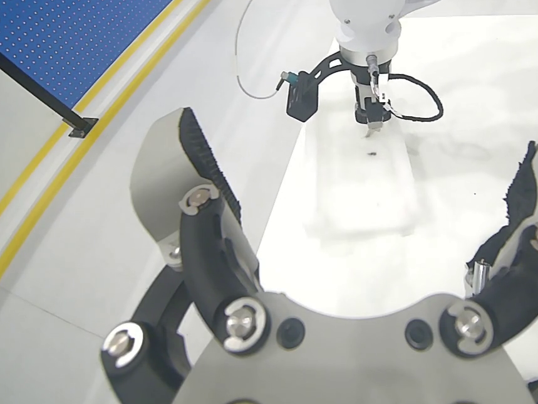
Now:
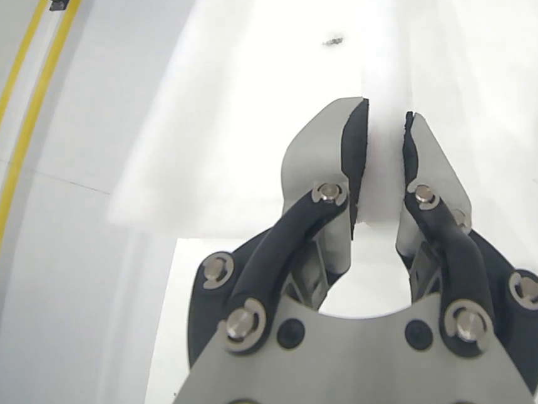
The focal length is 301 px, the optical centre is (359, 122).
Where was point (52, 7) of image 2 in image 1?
[72, 133]
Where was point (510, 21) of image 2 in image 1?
[429, 250]
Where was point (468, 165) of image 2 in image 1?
hidden
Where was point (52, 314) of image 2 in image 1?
out of view
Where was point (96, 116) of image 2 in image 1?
[88, 244]
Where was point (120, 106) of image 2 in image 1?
[115, 238]
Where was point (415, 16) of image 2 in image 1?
[378, 241]
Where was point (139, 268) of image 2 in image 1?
out of view
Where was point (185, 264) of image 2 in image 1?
out of view
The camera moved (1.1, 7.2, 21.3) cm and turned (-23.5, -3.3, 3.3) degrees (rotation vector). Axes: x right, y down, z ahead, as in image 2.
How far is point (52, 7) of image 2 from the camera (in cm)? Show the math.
In image 1: (72, 133)
Lens distortion: too large to triangulate
Depth: about 148.0 cm
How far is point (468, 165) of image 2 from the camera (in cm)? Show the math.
In image 1: hidden, so can't triangulate
Depth: about 21.3 cm
